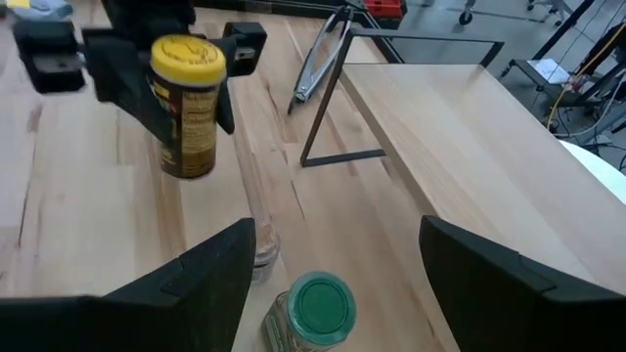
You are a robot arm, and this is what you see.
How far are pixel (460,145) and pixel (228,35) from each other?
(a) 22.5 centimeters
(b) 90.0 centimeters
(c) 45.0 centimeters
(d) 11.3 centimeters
a
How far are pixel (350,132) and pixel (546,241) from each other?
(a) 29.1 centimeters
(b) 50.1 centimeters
a
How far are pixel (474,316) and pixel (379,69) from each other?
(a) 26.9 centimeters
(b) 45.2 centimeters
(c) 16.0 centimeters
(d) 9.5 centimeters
a
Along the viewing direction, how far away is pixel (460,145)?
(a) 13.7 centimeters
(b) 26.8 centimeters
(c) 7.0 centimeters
b
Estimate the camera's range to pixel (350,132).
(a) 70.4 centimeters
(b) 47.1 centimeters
b
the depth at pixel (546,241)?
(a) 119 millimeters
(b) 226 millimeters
b
